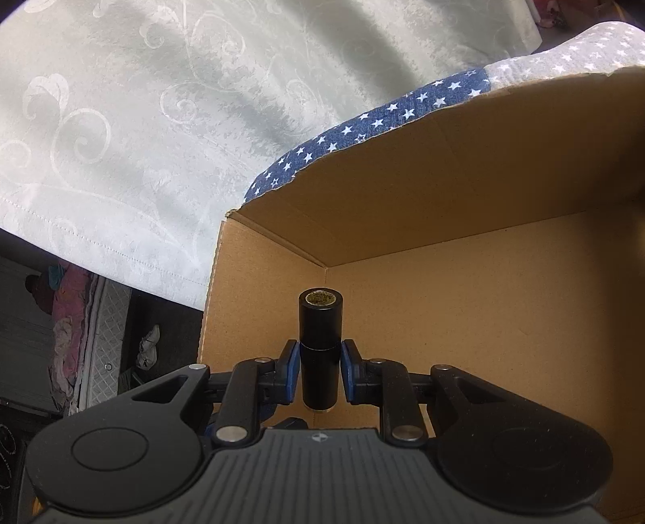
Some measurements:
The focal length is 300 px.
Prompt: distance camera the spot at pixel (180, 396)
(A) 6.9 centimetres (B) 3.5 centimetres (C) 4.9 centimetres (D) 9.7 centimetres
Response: A

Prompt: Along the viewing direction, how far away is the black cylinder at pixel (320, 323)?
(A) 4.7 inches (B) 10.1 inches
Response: A

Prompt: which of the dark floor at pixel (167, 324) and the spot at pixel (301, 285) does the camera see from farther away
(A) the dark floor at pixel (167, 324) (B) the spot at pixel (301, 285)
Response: A

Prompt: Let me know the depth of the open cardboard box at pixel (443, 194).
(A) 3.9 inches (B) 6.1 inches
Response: B

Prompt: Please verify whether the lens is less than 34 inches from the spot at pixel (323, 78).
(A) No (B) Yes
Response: B

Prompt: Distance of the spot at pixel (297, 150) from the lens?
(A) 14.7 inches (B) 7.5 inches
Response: A

